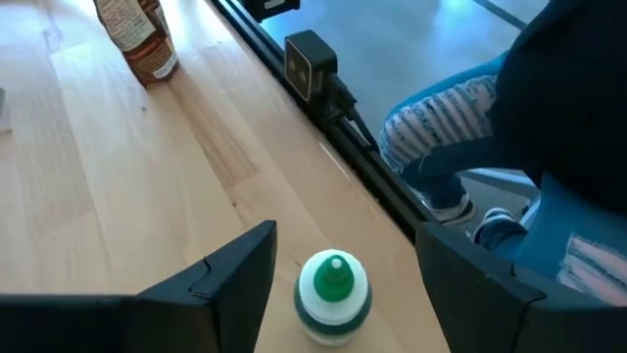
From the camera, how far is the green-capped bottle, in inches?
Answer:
Approximately 4.6 in.
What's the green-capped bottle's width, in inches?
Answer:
Close to 1.3 in.
